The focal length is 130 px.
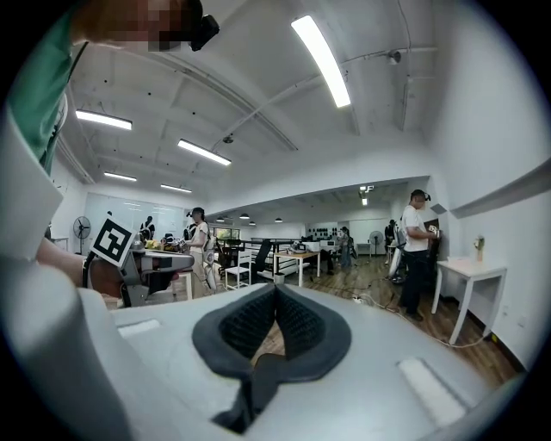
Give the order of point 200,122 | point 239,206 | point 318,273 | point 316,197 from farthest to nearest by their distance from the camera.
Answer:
1. point 316,197
2. point 239,206
3. point 318,273
4. point 200,122

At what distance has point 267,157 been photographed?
395.3 centimetres

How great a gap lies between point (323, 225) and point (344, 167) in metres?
3.791

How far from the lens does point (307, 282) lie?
3.119m

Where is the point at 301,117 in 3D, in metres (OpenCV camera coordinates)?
(0.514, -2.171, 2.309)

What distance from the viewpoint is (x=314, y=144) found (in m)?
2.991

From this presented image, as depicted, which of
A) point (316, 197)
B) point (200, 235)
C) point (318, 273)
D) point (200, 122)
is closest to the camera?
point (200, 235)

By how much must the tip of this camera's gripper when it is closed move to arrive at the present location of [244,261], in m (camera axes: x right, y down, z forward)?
(-0.673, 0.816, 2.488)

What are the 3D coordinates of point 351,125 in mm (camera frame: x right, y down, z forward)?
(1643, -2097, 2264)

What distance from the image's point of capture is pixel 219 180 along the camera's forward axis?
18.810ft

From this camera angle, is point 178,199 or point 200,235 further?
point 178,199

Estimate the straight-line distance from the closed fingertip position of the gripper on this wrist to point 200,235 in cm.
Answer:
211.6

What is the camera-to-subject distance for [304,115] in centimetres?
225.2

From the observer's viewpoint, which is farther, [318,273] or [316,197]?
[316,197]

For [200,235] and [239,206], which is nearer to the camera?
[200,235]

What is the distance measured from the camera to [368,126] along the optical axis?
2.104m

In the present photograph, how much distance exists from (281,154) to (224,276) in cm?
391.8

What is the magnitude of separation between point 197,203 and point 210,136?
13.312 feet

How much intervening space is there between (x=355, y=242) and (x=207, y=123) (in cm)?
724.2

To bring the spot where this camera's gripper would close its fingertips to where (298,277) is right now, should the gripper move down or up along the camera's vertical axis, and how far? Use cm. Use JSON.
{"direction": "down", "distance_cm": 161.8}

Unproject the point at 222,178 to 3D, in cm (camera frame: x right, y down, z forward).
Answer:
(-252.3, -189.1, 554.7)

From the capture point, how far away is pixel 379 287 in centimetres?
234.1

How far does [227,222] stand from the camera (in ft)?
20.899

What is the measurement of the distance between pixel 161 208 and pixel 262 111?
5.858 meters

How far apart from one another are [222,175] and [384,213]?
7.442 m

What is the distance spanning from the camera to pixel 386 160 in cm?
198.0

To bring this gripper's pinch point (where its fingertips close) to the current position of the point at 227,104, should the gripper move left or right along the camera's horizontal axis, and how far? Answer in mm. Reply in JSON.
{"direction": "left", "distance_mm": 1005}
